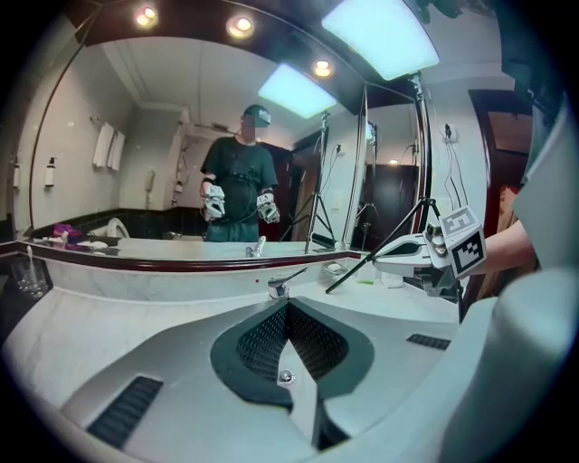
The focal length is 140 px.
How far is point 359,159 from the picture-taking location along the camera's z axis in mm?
912

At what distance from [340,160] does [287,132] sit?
1052mm

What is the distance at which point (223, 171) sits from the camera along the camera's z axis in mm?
802

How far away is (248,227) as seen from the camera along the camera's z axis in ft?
3.156

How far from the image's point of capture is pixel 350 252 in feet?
2.141

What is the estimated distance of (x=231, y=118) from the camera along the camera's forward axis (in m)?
1.487

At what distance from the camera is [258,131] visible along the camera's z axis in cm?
81.2

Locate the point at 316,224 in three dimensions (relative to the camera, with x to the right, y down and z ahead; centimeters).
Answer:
(28.1, -4.4, 128.7)

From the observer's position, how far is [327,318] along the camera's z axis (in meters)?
0.072

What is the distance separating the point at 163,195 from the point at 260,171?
1.281 metres

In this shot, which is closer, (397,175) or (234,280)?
(234,280)

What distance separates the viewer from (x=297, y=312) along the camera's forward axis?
0.090 m

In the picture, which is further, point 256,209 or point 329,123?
point 329,123

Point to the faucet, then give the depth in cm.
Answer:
(280,287), 33.3 cm

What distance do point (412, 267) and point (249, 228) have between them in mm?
933

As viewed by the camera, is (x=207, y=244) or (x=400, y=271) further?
(x=207, y=244)

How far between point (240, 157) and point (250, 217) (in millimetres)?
418

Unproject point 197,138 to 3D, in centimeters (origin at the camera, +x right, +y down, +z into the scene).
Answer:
(-132.7, -135.0, 158.6)
